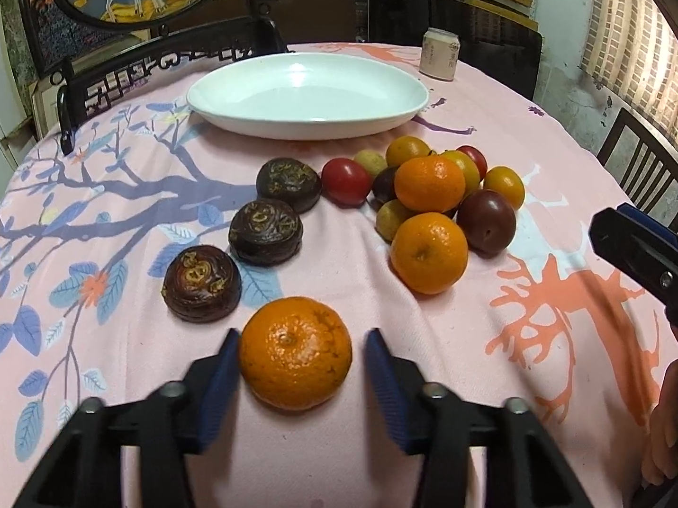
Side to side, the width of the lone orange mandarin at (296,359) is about 4.2 cm.
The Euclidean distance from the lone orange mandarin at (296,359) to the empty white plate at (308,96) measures 29.7 cm.
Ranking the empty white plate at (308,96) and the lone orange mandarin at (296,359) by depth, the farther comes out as the empty white plate.
